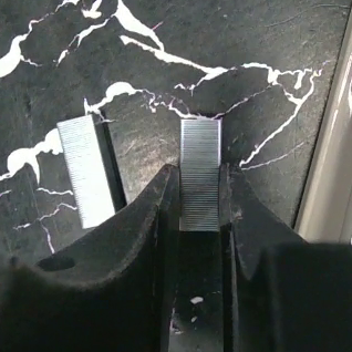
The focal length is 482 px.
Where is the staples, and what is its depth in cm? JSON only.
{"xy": [201, 140], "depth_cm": 15.5}
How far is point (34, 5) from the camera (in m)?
0.162
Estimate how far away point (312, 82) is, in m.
0.156
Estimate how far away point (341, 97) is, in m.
0.146
